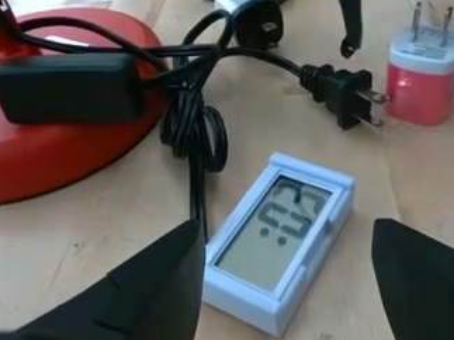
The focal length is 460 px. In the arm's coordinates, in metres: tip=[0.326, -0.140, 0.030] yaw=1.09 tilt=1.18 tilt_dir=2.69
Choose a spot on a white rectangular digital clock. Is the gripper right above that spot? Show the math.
White rectangular digital clock: pixel (279, 236)
Where the gripper would land: (294, 320)
Offset right in the picture ~ -0.003 m
Offset up in the picture ~ 0.027 m
Picture right, in the arm's axes = (cos(yaw), sin(yaw)) = (cos(1.09), sin(1.09)) = (0.462, 0.887)
Picture up, in the arm's axes = (-sin(yaw), cos(yaw)) = (-0.887, 0.462)
Move = offset right * picture right + offset up * picture up = -0.003 * (0.462, 0.887) + 0.027 * (-0.887, 0.462) = (-0.025, 0.010) m
Goal = tip + move = (0.326, -0.140) + (-0.025, 0.010) = (0.301, -0.130) m
Distance to move = sqrt((-0.025)**2 + 0.010**2) = 0.027 m
Lined up (within 0.02 m)? 0.027 >= 0.02, so no
